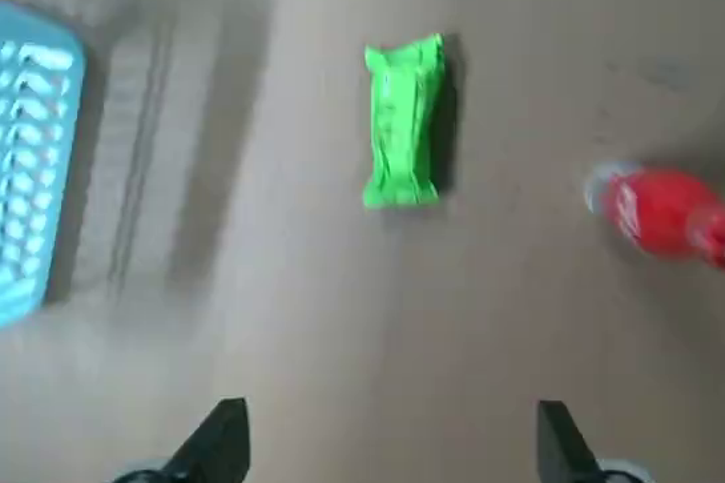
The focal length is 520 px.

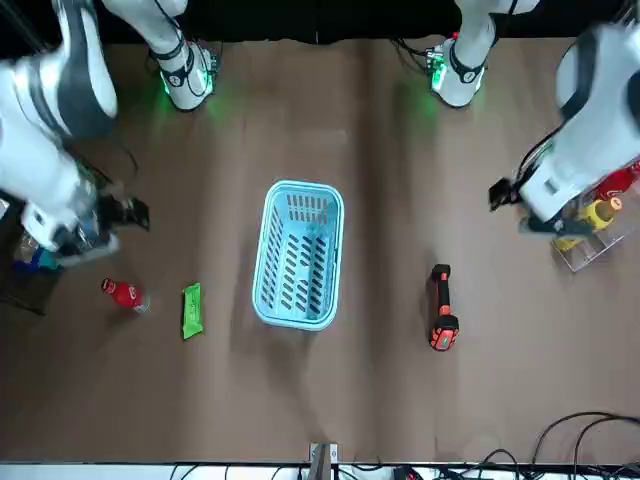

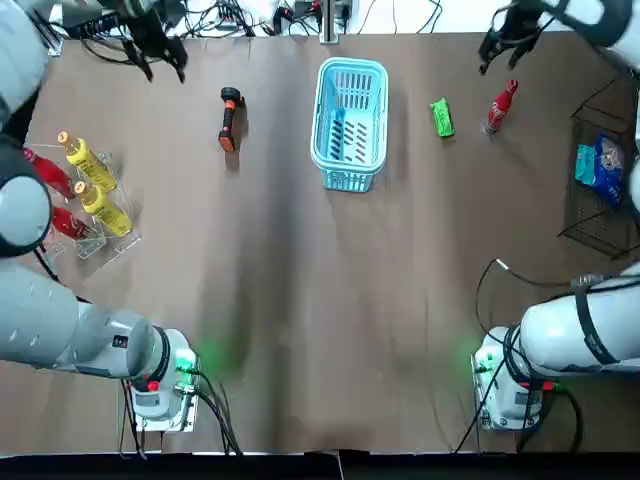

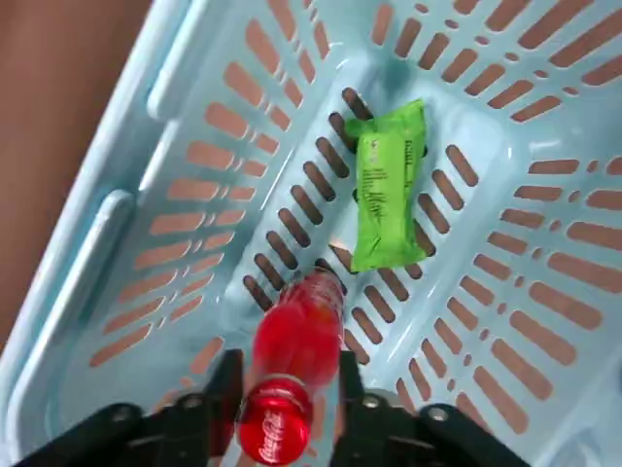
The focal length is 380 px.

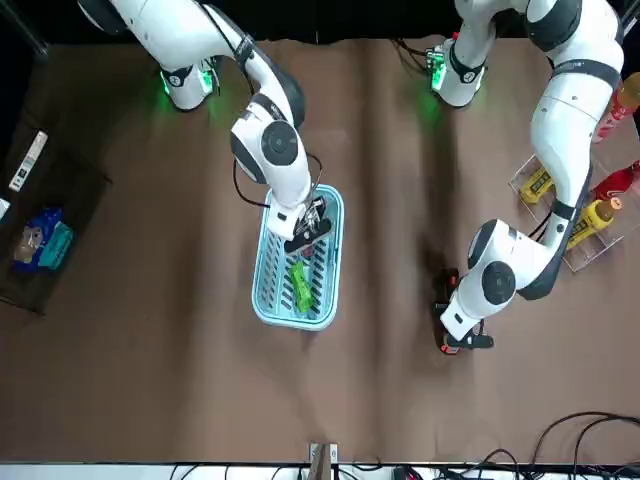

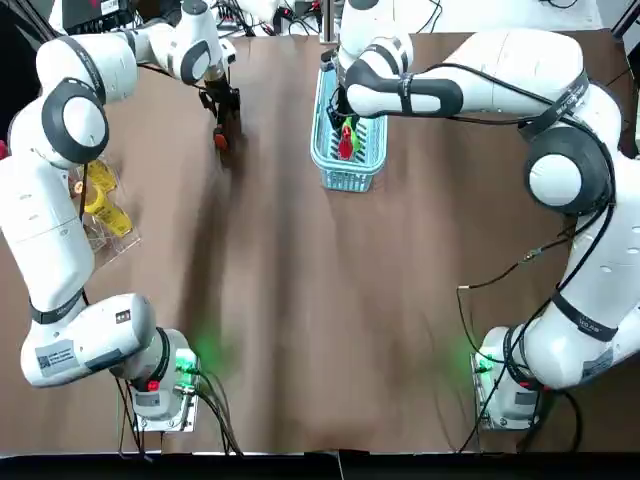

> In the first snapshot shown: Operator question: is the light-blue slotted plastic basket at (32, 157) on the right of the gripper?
no
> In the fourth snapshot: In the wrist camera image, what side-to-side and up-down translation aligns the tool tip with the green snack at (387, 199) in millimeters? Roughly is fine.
right 61 mm, up 66 mm
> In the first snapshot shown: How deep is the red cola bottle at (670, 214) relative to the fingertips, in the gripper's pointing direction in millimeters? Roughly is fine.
129 mm
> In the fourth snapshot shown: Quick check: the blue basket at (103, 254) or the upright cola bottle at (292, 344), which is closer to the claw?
the upright cola bottle
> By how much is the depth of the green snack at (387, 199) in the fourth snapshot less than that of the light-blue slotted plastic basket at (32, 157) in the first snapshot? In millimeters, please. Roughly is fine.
122 mm
